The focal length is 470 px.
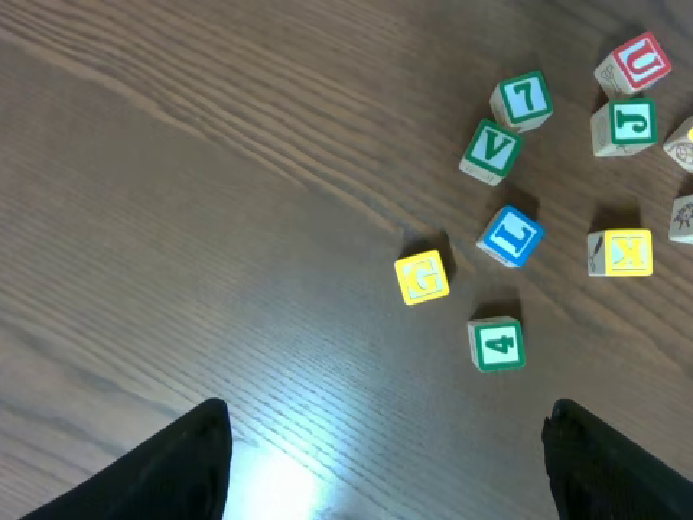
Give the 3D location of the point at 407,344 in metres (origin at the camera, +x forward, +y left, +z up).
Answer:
(0.333, -0.044, -0.060)

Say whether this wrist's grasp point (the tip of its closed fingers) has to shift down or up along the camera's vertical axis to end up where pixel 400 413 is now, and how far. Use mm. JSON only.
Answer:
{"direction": "down", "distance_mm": 76}

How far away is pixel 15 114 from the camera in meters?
0.373

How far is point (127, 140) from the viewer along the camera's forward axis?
1.188ft

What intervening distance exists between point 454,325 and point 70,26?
365mm

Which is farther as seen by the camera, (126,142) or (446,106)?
(126,142)

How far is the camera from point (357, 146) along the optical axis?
13.45 inches

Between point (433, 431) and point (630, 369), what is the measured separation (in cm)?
14.6

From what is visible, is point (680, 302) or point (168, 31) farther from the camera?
point (168, 31)

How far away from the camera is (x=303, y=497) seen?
338 millimetres

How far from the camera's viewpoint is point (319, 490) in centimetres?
33.7

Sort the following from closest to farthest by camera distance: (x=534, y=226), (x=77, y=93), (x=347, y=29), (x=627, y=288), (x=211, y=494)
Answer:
1. (x=211, y=494)
2. (x=534, y=226)
3. (x=627, y=288)
4. (x=347, y=29)
5. (x=77, y=93)

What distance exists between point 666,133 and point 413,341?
23.4 cm

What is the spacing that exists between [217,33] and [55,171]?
0.522ft

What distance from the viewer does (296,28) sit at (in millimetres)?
350

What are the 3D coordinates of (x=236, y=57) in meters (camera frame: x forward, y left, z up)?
(0.354, 0.081, 0.150)

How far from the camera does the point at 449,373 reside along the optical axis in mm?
329

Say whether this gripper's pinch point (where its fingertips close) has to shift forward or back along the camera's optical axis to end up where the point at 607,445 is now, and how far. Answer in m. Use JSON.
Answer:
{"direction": "back", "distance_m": 0.026}

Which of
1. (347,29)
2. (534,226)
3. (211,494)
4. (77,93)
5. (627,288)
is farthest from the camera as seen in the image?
(77,93)

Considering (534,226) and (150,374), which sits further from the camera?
(150,374)

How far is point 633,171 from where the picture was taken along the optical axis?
31.7 cm

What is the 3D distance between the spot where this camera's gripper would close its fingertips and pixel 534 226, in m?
0.237

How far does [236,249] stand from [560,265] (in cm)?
23.4

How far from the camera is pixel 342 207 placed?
341 mm

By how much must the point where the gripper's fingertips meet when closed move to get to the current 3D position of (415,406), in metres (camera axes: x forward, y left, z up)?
(0.236, -0.042, -0.070)

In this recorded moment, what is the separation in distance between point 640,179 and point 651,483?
0.321 metres

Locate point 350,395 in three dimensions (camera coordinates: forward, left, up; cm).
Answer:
(33.7, -0.3, -9.7)
